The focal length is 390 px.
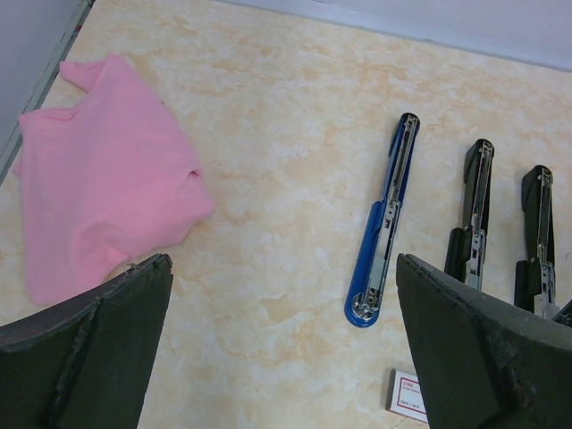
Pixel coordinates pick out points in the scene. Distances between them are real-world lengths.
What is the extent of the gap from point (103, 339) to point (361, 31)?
63.4 centimetres

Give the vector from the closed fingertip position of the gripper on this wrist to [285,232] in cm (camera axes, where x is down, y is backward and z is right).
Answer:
(0.2, -29.6, 0.0)

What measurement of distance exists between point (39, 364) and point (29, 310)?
1.222 ft

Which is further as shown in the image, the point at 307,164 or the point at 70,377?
the point at 307,164

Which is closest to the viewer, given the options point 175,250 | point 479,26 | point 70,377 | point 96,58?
point 70,377

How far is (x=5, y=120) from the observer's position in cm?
46.1

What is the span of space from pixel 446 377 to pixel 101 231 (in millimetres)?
331

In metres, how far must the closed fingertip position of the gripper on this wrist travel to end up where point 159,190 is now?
0.257

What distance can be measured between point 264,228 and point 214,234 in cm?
5.6

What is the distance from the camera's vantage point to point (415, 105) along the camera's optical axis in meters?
0.561

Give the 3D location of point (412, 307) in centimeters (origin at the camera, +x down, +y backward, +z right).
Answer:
(3.1, -13.0, 4.3)

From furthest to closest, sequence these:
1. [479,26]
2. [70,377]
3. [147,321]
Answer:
[479,26], [147,321], [70,377]

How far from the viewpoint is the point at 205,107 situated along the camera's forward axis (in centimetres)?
50.7

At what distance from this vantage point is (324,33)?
0.599m

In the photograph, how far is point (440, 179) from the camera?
50.9 cm

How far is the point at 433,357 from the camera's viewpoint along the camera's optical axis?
0.371ft

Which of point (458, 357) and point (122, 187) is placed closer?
point (458, 357)

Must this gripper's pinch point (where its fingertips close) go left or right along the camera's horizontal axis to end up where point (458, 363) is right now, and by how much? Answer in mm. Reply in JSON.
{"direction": "right", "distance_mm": 45}

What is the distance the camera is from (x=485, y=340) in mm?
84

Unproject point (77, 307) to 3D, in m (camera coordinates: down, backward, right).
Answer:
(0.022, -0.092, -0.050)

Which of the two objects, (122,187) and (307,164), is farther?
(307,164)

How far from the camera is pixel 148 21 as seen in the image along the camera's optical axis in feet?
1.834

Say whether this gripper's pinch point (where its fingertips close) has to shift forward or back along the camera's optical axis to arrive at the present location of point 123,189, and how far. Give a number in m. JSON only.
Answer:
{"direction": "forward", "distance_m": 0.214}

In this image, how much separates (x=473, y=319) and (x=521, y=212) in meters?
0.493

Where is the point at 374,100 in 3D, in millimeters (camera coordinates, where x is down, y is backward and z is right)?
(-163, -553, 126)

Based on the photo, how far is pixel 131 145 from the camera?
15.32 inches

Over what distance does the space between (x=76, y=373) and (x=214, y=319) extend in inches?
12.68
